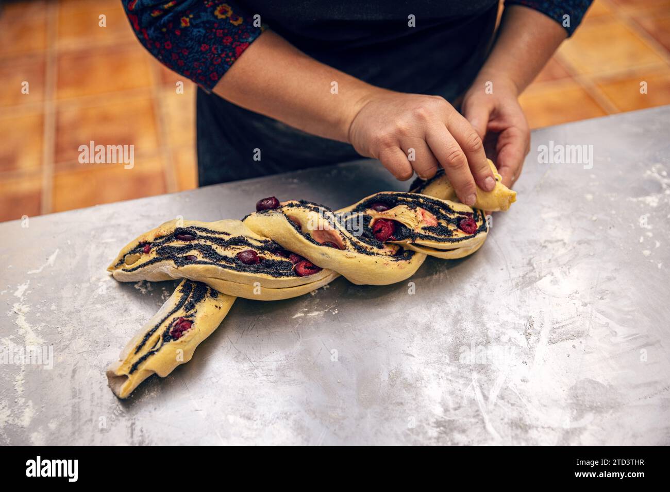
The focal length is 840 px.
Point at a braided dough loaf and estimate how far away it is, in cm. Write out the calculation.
Position in the image: (288, 262)
Opposite edges: (107, 372), (513, 191)
Span in pixels = √((513 - 107)² + (372 - 191)²) = 445 px
Physical span ≈ 40.0 cm
Distance from the camera = focal length · physical span / span in pixels = 840 · 40.0 / 445 = 75.5 cm
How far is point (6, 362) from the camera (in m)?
0.731
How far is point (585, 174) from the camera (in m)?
0.884
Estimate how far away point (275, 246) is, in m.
0.768
